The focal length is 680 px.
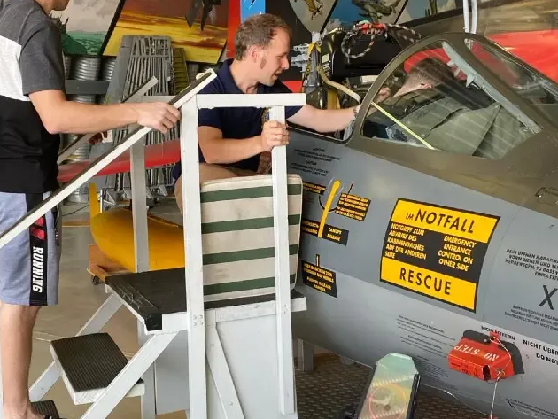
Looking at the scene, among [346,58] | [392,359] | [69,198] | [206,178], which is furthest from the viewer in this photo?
[69,198]

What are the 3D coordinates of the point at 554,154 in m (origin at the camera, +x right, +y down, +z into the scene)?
(0.88, -0.18, 2.21)

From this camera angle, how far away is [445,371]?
229 cm

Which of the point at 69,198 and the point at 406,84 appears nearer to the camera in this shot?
the point at 406,84

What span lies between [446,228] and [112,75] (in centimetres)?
968

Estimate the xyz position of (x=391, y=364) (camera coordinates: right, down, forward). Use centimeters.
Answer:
(40, 54, 239)

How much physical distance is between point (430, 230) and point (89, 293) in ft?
14.4

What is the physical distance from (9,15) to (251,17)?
104cm

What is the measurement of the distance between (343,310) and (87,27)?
30.7ft

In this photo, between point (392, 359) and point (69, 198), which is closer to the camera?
point (392, 359)

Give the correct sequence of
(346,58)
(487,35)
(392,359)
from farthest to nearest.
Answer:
1. (487,35)
2. (346,58)
3. (392,359)

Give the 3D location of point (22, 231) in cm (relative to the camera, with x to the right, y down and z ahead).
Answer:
(-87, 7, 228)

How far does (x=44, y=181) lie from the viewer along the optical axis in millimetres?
2413

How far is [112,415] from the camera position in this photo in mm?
3570

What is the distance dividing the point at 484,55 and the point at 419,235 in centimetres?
81

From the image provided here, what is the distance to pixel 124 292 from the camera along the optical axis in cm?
271

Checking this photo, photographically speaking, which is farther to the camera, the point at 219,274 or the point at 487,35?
the point at 487,35

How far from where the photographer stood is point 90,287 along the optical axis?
20.4 ft

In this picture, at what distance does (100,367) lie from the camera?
2651 millimetres

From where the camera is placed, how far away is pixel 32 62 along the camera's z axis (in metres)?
2.20

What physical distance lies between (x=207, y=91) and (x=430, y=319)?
4.57ft

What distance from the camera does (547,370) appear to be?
1.96 metres

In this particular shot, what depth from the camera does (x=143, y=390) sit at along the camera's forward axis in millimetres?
2505
